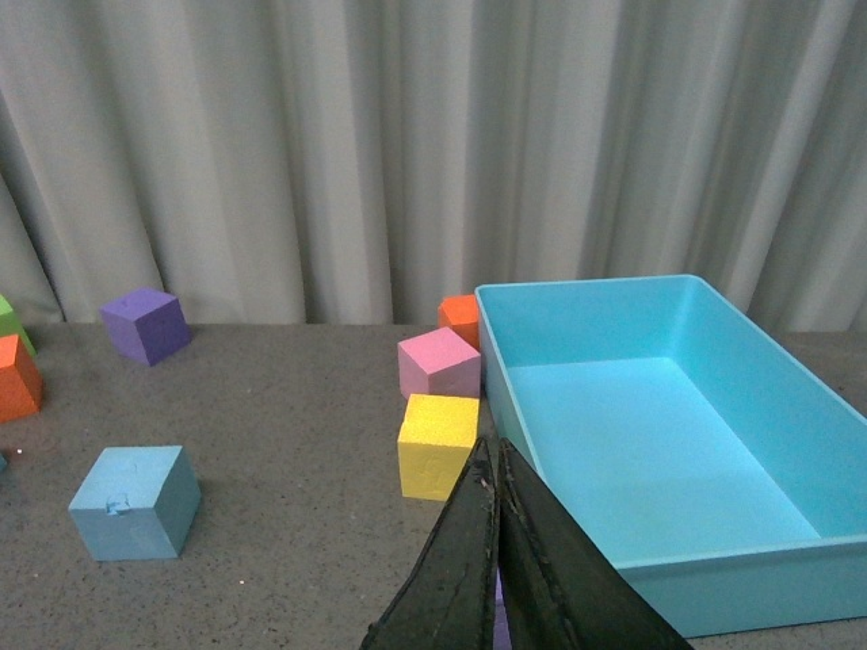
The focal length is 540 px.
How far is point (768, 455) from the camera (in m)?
0.458
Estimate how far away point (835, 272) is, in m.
0.632
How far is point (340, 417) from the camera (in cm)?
52.9
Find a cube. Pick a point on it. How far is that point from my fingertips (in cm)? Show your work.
Where the fingertips would meet: at (476, 452), depth: about 10.0 cm
Cube: at (133, 507), depth: about 36.1 cm
Forward = object depth - fingertip depth = 36.1 - 10.0 = 26.1 cm
Right of the fingertips: about -21.1 cm
Down from the fingertips: about 9.6 cm
Total distance = sqrt(forward^2 + right^2 + down^2) = sqrt(26.1^2 + (-21.1)^2 + 9.6^2) = 34.9 cm
